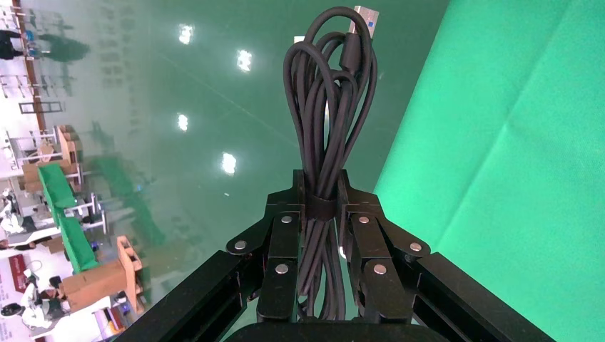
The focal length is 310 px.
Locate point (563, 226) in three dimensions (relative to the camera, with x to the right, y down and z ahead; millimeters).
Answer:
(283, 56, 333)

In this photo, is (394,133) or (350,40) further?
(394,133)

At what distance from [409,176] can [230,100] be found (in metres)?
0.42

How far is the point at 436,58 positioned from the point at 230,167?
50.9 centimetres

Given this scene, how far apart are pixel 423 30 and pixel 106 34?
1140 mm

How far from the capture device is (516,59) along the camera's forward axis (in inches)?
12.76

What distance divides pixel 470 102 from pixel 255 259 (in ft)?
1.16

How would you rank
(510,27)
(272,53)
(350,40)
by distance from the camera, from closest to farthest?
(350,40), (510,27), (272,53)

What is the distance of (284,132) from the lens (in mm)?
581

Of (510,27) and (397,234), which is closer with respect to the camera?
(397,234)

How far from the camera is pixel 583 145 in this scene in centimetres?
30.9

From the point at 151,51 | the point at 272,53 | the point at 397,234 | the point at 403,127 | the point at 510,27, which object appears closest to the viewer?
the point at 397,234

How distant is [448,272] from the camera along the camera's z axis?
0.310 ft

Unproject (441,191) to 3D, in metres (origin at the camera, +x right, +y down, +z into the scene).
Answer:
(0.184, 0.022, 0.411)

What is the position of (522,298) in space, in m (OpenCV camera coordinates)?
(0.267, 0.152, 0.375)

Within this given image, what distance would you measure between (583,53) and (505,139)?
0.10 m

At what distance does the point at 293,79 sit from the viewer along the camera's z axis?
15.6cm

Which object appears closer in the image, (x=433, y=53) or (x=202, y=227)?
(x=433, y=53)

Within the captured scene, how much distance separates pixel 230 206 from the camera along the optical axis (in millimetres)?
782

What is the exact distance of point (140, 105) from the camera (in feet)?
3.34

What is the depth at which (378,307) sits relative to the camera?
0.08 m

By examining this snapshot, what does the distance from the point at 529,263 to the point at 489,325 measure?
1.207 feet

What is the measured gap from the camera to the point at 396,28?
1.307ft
